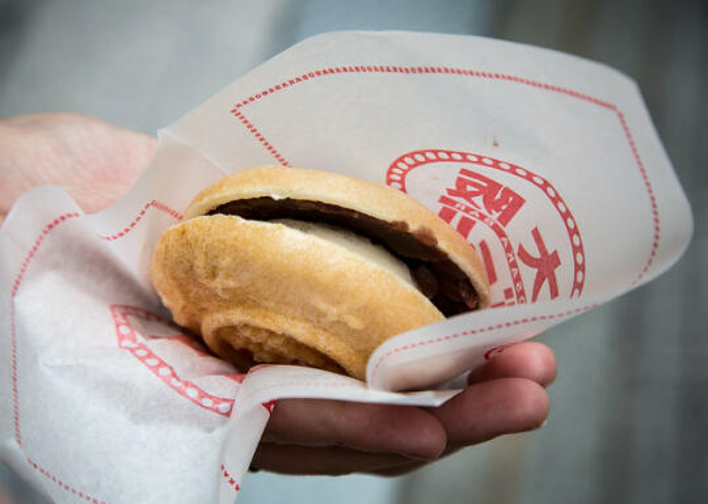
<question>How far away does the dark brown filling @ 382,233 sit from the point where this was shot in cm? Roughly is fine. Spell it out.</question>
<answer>Twenty-five centimetres.</answer>
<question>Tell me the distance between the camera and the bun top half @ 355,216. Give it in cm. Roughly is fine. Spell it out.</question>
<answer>Twenty-four centimetres.</answer>
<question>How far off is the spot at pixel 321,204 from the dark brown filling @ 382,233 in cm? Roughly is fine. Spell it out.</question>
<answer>Two centimetres.</answer>
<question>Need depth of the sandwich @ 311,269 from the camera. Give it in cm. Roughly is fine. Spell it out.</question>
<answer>Twenty-three centimetres.</answer>
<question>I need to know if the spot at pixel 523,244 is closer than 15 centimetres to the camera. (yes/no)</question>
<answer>No.</answer>
